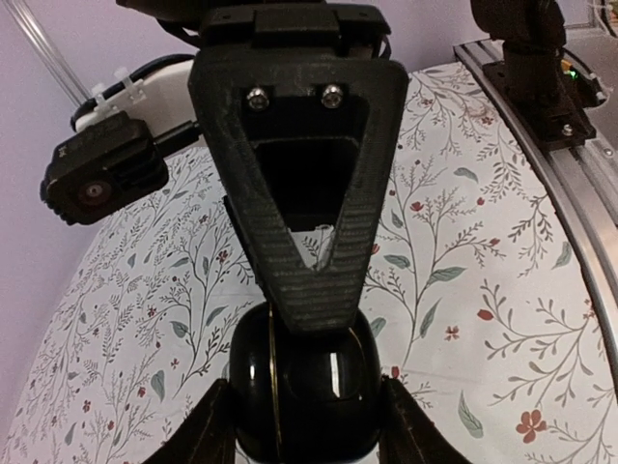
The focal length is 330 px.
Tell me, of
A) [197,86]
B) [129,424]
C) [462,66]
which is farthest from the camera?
[462,66]

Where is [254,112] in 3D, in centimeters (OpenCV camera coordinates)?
(-1.5, -3.2, 8.8)

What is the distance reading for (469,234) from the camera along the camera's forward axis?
0.236 meters

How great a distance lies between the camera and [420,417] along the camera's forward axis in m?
0.067

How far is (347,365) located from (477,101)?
1.227 ft

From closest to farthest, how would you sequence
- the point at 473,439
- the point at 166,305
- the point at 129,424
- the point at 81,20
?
1. the point at 473,439
2. the point at 129,424
3. the point at 166,305
4. the point at 81,20

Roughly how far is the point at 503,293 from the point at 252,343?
18.4 centimetres

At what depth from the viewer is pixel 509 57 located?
27.5 centimetres

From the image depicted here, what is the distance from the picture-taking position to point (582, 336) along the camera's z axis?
5.79 inches

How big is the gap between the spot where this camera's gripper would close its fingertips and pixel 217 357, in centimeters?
19.3

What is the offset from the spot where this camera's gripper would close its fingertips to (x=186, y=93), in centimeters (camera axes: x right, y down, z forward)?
(-4.9, -10.6, 2.7)

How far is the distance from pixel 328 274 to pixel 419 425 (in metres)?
0.043

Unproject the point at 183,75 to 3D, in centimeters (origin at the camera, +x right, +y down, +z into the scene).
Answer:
(-4.9, -6.0, 11.6)

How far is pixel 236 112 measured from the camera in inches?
3.27

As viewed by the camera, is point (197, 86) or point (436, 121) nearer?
point (197, 86)

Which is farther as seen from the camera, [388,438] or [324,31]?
[324,31]

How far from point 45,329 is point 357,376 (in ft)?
2.028

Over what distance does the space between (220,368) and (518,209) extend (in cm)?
27.7

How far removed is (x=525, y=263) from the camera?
7.81 inches

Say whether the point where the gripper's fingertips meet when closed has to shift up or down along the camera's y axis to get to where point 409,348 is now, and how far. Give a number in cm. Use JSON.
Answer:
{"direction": "down", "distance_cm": 2.8}

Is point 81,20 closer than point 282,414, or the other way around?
point 282,414

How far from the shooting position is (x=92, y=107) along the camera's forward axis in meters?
0.112

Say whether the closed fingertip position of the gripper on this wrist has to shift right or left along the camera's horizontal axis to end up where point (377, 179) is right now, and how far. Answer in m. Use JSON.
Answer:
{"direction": "right", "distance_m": 0.018}

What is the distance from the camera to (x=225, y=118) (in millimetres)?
83

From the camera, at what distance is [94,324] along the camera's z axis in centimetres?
37.2

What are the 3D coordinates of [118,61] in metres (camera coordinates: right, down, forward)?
(-0.381, -0.337, 0.537)
